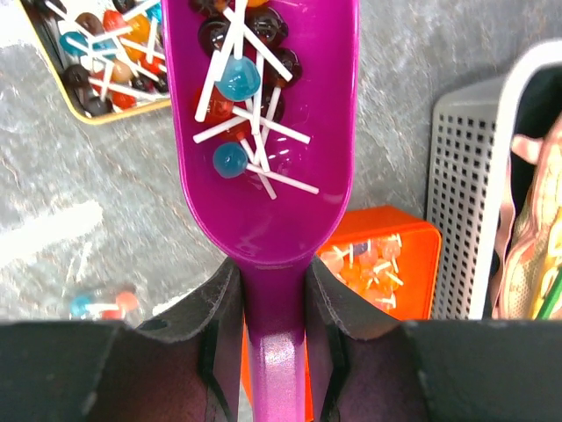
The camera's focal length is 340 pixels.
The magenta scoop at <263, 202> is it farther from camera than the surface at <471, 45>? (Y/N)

N

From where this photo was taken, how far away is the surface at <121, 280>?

about 27.2 cm

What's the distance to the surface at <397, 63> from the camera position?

about 30.7 cm

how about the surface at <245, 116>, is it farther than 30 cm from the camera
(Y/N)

N

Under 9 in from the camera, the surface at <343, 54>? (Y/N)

Y

